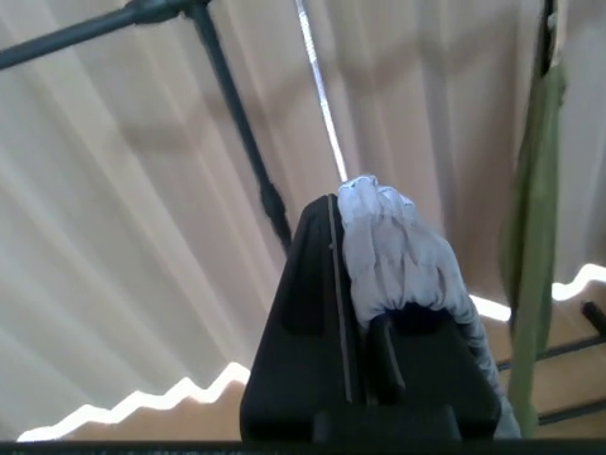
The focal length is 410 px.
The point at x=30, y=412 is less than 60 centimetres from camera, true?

No

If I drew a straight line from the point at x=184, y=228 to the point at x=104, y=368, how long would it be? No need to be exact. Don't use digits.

Fifty-eight centimetres

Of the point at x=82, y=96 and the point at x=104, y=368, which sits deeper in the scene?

The point at x=104, y=368

